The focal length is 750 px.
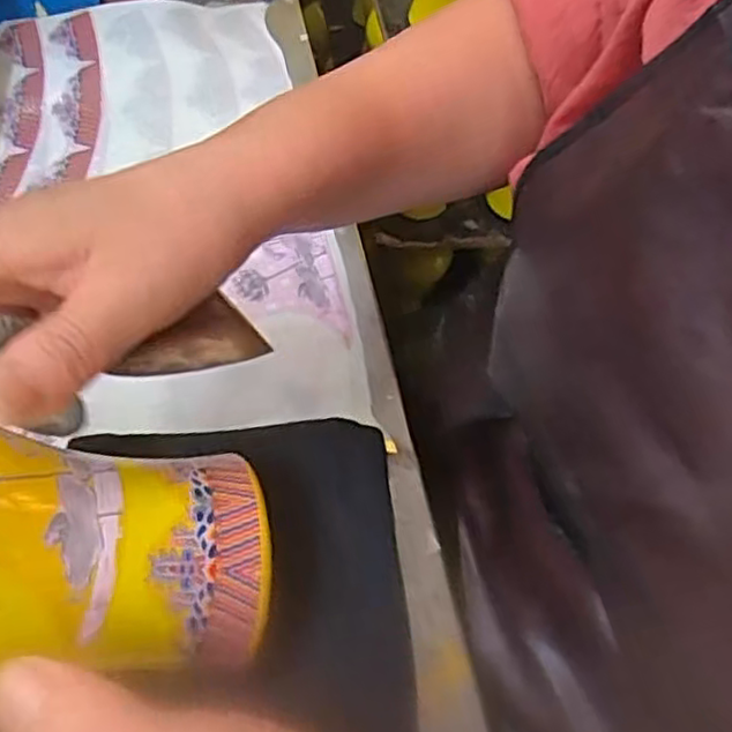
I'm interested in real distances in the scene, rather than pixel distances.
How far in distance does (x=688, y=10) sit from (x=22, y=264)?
8.53 inches

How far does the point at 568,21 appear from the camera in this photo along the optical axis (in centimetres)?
30.0

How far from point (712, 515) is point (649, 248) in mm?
71

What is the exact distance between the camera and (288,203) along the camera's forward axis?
25.0 cm

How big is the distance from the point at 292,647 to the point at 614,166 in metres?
0.198

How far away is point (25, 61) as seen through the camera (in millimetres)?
502

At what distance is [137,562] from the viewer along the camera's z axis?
224 millimetres

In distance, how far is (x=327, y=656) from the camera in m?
0.287

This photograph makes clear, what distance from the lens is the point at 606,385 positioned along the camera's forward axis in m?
0.240

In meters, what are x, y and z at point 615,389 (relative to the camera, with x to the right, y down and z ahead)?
(0.072, 0.005, 0.237)

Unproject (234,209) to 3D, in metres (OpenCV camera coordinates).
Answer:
(-0.042, -0.051, 0.232)

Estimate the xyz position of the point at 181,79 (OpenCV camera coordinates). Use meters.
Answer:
(-0.134, -0.209, 0.507)

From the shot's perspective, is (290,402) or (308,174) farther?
(290,402)

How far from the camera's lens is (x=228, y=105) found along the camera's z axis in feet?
1.676

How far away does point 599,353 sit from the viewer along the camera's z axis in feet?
0.792

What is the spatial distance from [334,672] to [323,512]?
5.4cm

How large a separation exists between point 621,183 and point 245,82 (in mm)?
366

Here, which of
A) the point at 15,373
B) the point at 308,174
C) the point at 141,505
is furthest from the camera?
the point at 308,174

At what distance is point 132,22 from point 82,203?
1.241ft

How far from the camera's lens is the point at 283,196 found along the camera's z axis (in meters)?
0.247

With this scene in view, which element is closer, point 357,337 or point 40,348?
point 40,348

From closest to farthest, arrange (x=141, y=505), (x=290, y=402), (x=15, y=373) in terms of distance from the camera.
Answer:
(x=15, y=373), (x=141, y=505), (x=290, y=402)

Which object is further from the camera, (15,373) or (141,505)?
(141,505)
